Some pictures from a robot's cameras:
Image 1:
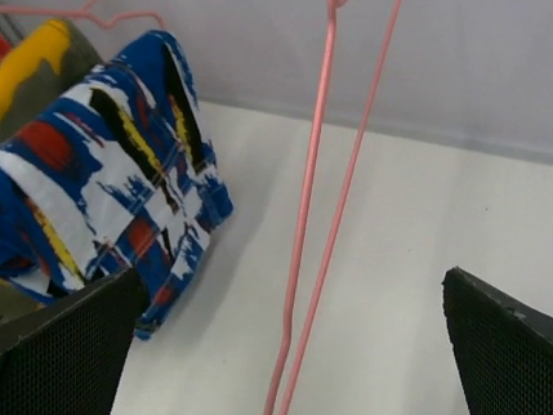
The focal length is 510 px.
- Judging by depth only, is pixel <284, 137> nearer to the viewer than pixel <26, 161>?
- No.
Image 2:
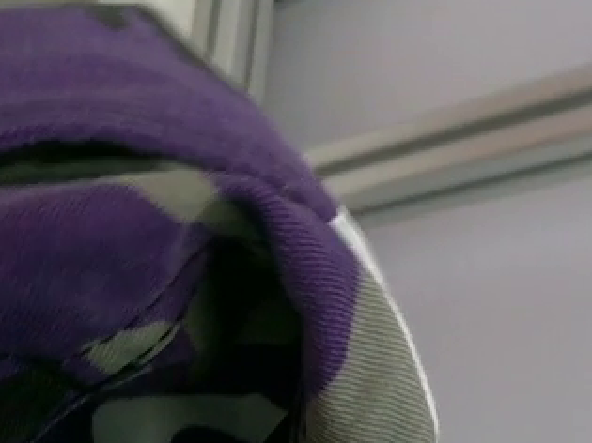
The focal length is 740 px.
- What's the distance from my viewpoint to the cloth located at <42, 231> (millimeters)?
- 102 mm.
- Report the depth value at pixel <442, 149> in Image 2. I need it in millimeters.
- 376 mm.
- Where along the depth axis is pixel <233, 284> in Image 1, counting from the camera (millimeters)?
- 622 mm.
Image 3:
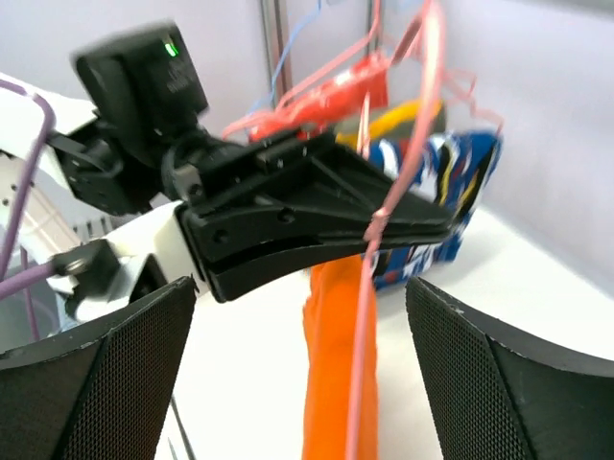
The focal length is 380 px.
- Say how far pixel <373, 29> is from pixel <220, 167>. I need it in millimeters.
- 849 mm.
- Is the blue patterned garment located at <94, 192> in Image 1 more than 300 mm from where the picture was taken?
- Yes.
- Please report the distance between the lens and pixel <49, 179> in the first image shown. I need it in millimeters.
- 380 mm.
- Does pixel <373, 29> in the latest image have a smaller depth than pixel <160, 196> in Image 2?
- No.
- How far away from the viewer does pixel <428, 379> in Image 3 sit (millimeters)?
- 122 mm.
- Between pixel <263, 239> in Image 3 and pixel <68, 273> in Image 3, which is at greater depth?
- Pixel <263, 239> in Image 3.
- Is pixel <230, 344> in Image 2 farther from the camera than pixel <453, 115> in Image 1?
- No.
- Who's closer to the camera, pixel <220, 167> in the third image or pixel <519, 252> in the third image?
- Pixel <220, 167> in the third image.
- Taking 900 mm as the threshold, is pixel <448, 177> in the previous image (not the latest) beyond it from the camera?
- No.
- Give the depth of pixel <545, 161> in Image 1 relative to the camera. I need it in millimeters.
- 642 mm.
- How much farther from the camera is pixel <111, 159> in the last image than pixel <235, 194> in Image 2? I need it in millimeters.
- 165 mm.
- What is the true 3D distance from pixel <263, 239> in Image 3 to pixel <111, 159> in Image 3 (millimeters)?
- 155 mm.
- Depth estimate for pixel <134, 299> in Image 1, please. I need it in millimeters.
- 147 mm.
